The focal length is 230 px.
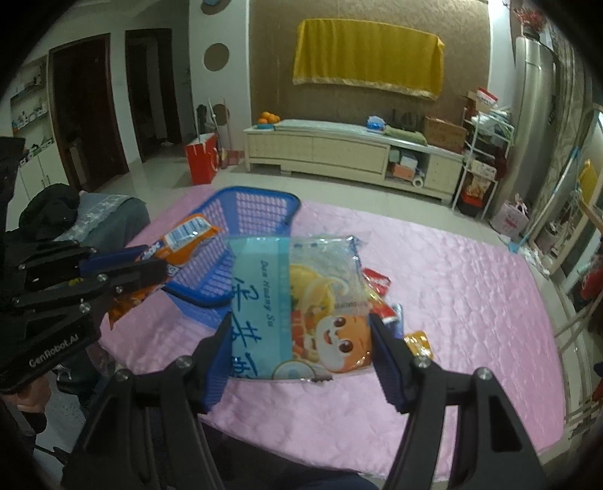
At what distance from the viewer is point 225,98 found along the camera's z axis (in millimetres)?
1701

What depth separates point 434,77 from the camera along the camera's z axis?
1119 mm

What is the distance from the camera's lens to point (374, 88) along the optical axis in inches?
53.09

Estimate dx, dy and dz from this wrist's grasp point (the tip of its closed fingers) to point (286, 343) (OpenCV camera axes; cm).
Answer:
(-0.8, 0.1, -3.5)

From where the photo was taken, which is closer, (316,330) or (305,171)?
(316,330)

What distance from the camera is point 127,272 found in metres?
0.110

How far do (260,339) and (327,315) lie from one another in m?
0.031

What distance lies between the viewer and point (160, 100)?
2508 millimetres

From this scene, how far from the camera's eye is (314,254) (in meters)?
0.113

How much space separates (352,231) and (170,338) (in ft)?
1.468

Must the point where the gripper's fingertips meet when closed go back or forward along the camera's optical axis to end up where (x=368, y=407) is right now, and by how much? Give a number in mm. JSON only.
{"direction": "forward", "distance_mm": 127}

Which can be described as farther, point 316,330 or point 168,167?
point 168,167

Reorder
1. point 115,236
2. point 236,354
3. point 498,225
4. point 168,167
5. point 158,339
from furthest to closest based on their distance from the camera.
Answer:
point 168,167 > point 498,225 > point 115,236 > point 158,339 > point 236,354

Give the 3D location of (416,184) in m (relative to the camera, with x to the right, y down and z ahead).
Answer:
(0.851, -0.533, 1.527)

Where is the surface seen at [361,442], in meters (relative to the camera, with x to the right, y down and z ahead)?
(0.076, 0.242, 0.219)

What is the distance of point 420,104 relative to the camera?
4.458 ft

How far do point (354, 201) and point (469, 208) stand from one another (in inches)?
36.54

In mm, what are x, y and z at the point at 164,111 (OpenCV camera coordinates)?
(-2161, -2253, 2600)

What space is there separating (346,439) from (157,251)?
0.298 metres

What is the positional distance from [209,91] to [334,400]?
2.432m

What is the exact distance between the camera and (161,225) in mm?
556

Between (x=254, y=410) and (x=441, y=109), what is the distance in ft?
6.851

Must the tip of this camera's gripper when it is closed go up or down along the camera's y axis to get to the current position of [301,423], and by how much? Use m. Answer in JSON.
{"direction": "down", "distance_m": 0.182}

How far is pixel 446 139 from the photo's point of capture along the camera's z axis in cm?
126.9

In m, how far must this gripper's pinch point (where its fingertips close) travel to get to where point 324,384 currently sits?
0.213

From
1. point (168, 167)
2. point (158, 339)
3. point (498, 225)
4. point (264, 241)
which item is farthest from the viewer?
point (168, 167)

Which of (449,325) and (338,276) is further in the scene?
(449,325)
